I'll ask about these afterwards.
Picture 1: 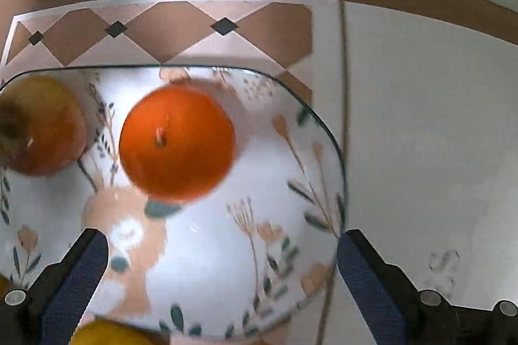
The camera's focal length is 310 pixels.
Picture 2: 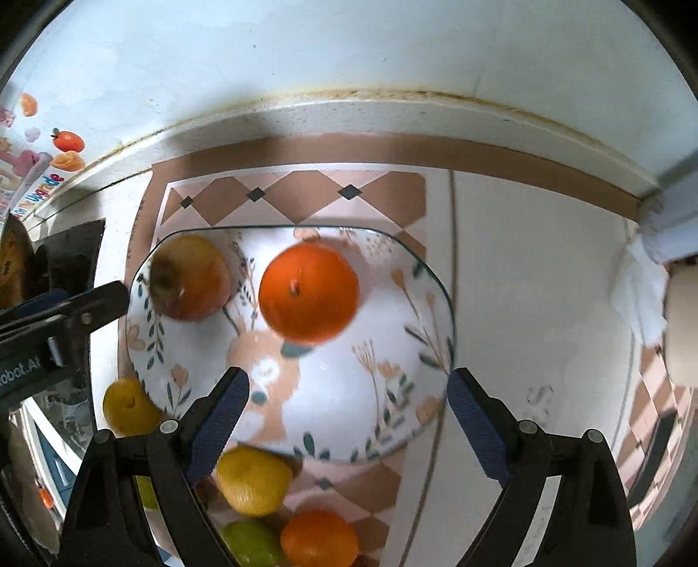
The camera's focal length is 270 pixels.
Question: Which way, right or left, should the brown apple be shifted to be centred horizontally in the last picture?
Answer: Right

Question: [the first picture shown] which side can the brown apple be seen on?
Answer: Left

